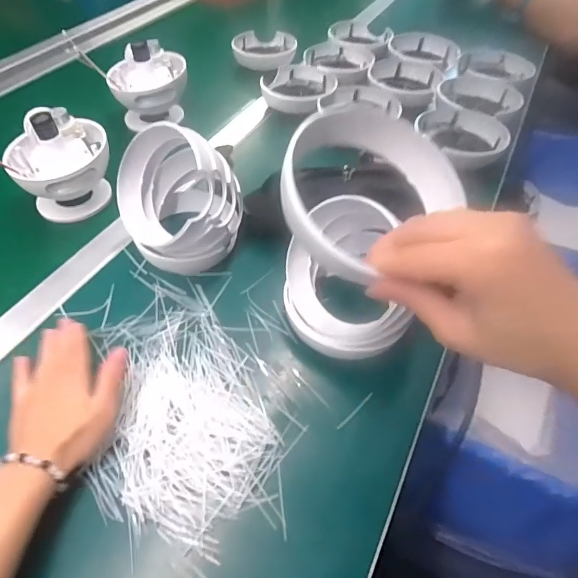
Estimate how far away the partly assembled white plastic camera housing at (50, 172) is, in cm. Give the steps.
Edges: (56, 107), (57, 223)
True size ≈ 14.2 cm
Apparent size = √((57 − 56)² + (223 − 107)²) = 116 px
Focal length ≈ 420 px
Depth = focal length × true size / apparent size = 420 × 14.2 / 116 = 51.4 cm
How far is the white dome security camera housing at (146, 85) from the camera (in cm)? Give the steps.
Edges: (140, 40), (140, 131)
True size ≈ 13.8 cm
Apparent size = 131 − 40 = 91 px
Depth = focal length × true size / apparent size = 420 × 13.8 / 91 = 63.7 cm
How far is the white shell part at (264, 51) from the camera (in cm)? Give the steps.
Edges: (231, 46), (297, 47)
True size ≈ 12.4 cm
Apparent size = √((297 − 231)² + (47 − 46)²) = 66 px
Depth = focal length × true size / apparent size = 420 × 12.4 / 66 = 78.9 cm
